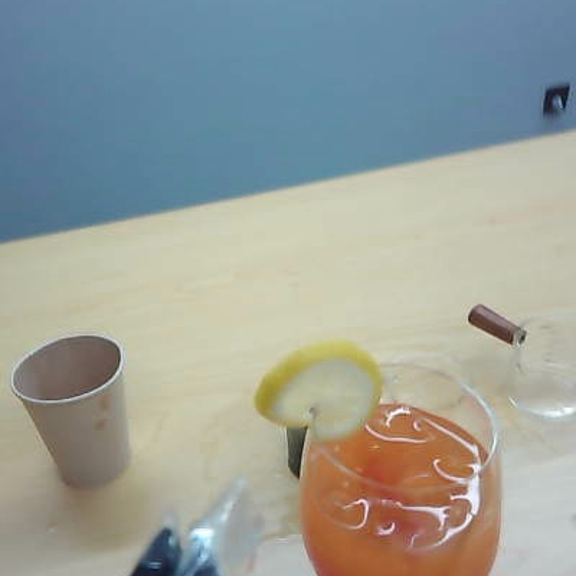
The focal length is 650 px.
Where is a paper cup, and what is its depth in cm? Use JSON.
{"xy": [75, 406], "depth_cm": 42.8}
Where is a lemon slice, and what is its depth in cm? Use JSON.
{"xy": [320, 386], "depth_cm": 24.6}
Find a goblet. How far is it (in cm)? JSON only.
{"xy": [401, 517], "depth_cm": 22.5}
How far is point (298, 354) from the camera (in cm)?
23.8
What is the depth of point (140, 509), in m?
0.46
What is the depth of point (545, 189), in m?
0.82
